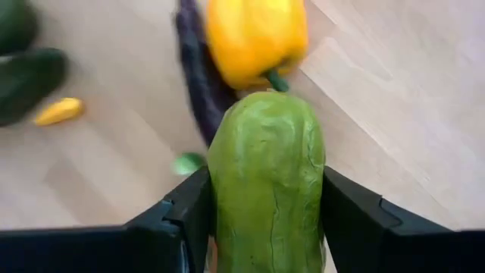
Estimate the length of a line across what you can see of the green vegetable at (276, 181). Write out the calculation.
True size ≈ 4.0 cm
Opposite edges: (211, 181), (322, 181)
Apparent size = 322 − 211 = 111 px
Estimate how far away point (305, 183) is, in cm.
8.4
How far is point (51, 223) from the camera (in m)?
0.288
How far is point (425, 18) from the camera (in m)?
0.198
